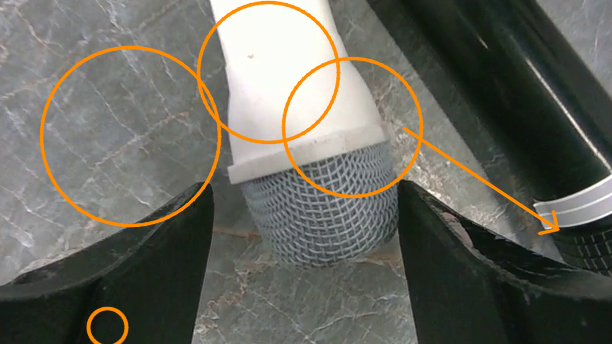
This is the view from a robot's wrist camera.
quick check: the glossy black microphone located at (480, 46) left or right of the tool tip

Right.

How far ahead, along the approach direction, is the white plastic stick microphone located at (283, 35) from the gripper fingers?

18 millimetres.

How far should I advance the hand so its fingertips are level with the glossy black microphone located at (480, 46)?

20 millimetres.

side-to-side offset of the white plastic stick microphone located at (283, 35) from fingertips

5 millimetres left.

